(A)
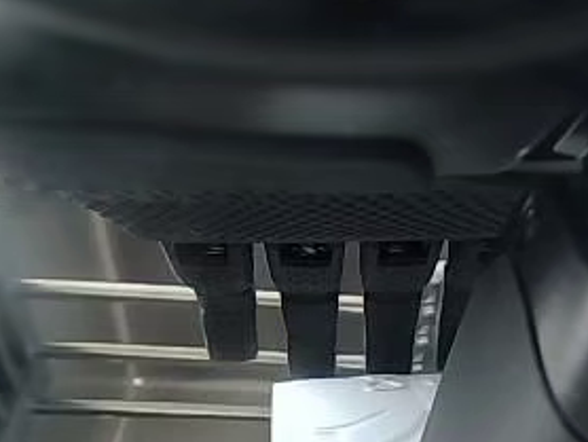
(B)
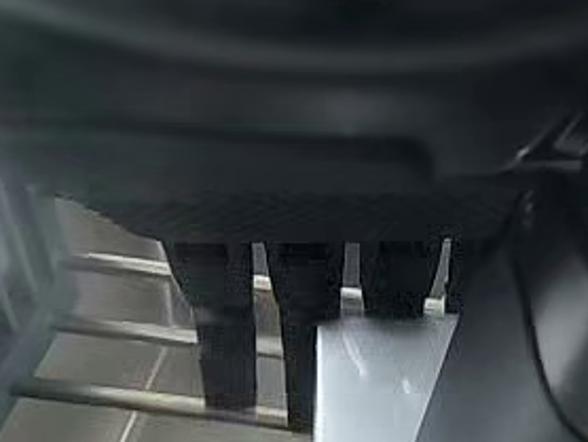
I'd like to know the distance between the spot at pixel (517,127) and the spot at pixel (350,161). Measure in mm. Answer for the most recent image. Approximately 16 mm.
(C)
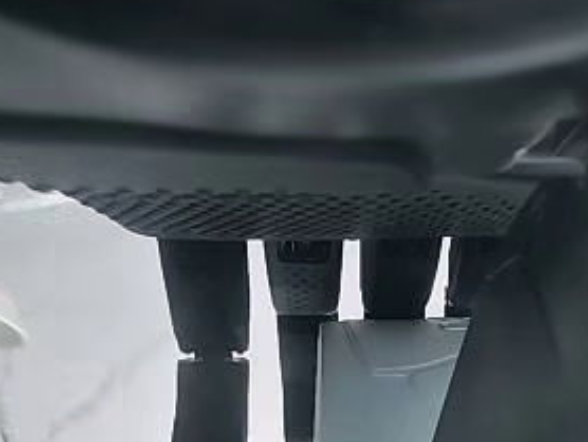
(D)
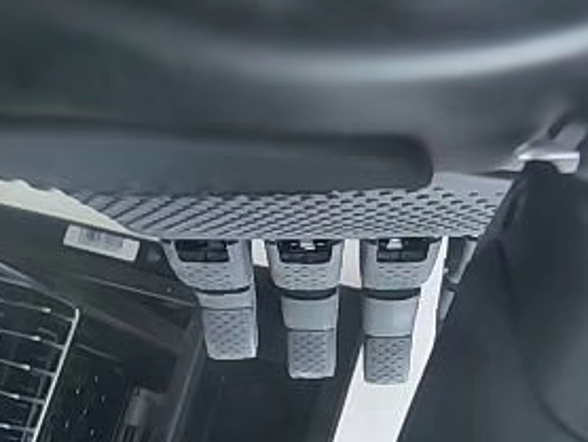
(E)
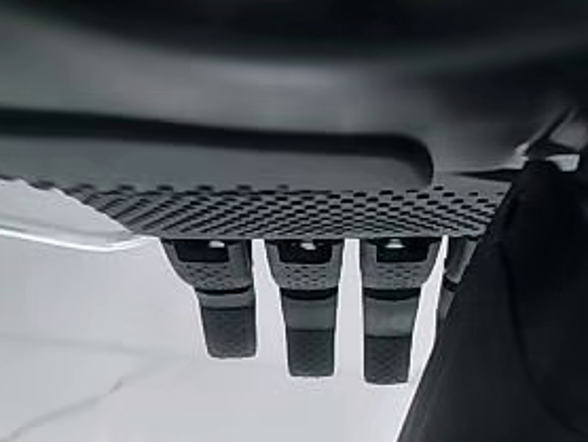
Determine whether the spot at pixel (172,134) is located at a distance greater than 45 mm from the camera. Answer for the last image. Yes.
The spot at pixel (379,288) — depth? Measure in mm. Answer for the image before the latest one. The spot at pixel (379,288) sits about 155 mm away.
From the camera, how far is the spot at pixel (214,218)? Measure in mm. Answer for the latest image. It's roughly 116 mm from the lens.
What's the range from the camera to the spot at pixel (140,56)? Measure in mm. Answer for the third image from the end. Approximately 53 mm.
